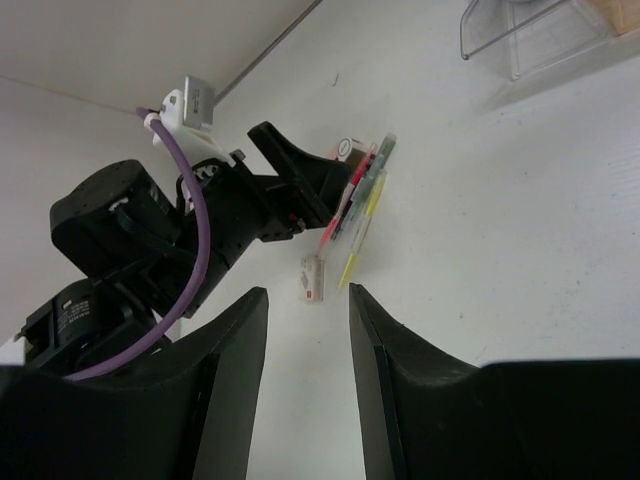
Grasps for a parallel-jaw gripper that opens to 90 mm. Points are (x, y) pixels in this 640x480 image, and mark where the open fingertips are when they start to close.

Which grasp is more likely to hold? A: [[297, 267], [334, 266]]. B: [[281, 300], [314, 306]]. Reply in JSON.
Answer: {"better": "A", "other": "slips"}

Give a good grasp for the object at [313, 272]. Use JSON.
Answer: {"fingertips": [[310, 305], [315, 251]]}

